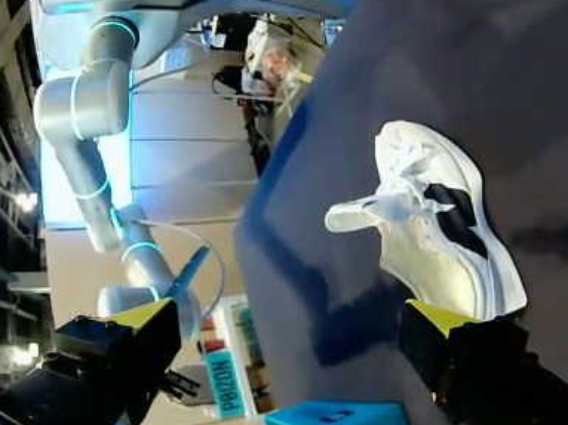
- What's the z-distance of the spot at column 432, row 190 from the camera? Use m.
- 0.307 meters from the camera.
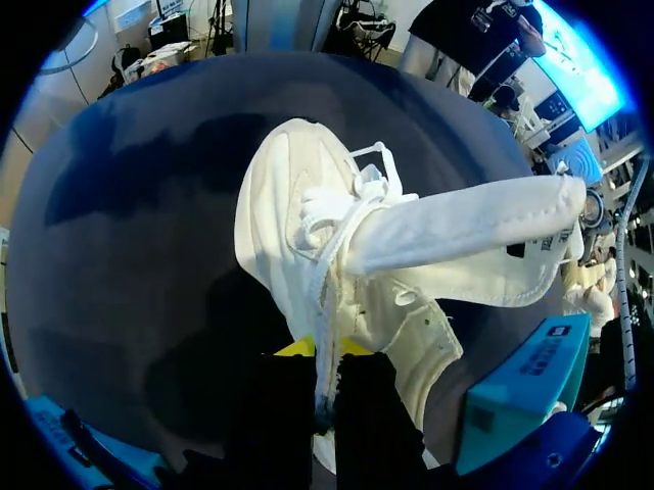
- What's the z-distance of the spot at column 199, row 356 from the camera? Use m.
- 0.159 meters from the camera.
